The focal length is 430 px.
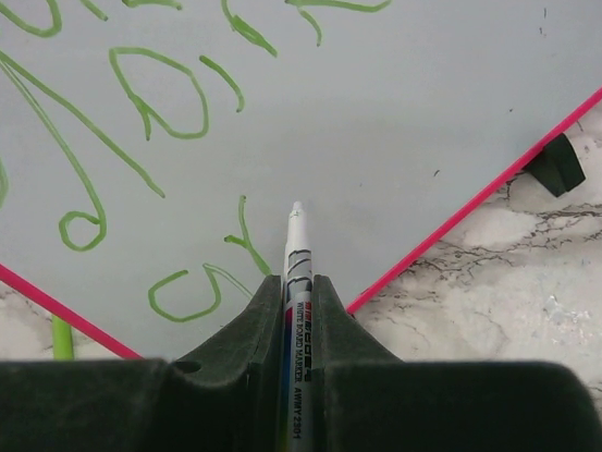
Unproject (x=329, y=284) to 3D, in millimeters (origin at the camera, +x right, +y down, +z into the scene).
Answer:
(9, 19, 135)

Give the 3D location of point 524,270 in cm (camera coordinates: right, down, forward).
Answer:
(13.1, 2.6, 24.4)

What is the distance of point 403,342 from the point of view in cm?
25.4

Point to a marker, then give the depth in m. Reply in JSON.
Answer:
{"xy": [295, 241], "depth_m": 0.160}

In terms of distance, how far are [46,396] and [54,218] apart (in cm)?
17.8

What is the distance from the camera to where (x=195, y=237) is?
8.20 inches

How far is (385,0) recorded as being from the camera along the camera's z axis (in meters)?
0.191

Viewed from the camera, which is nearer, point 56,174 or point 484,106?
point 56,174

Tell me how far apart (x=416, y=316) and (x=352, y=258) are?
0.059 metres

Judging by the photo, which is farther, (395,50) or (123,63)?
(395,50)

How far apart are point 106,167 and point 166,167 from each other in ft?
0.080

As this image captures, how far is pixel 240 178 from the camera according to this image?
0.666 feet

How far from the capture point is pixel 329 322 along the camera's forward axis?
101 millimetres

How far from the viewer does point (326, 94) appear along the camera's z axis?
199 millimetres

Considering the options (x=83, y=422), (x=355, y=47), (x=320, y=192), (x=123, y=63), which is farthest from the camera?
(x=320, y=192)

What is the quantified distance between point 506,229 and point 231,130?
0.567 feet

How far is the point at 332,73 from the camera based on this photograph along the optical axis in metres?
0.196

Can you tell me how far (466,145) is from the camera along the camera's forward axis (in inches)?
8.96
